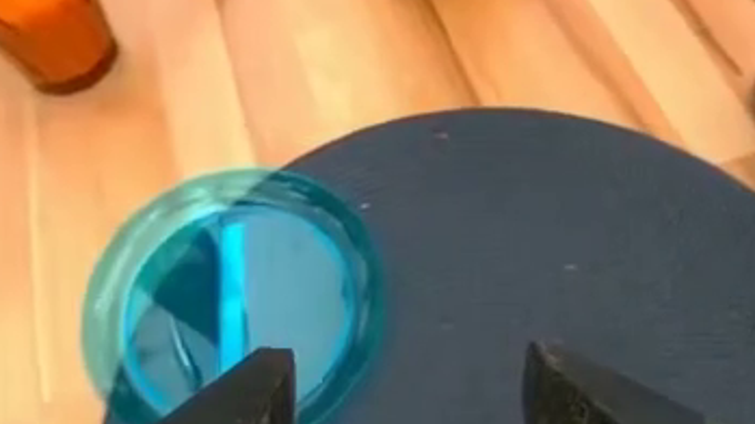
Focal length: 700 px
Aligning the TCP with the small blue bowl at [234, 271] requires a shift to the left.
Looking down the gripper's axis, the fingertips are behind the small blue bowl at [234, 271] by 25 centimeters.
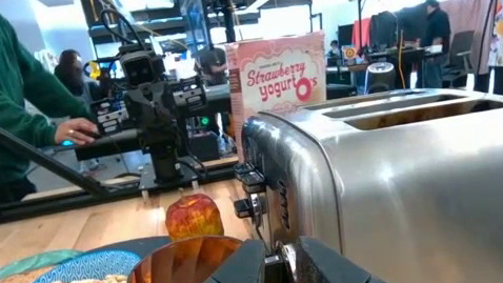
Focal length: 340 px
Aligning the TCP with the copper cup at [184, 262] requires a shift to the left.
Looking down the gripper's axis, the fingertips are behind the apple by 29 centimeters.
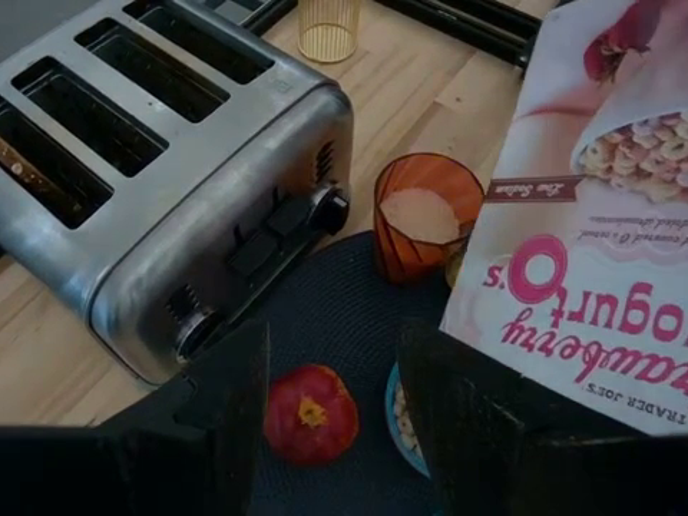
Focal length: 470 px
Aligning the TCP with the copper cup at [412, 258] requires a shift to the right.
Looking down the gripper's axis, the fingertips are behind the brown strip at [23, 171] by 20 centimeters.
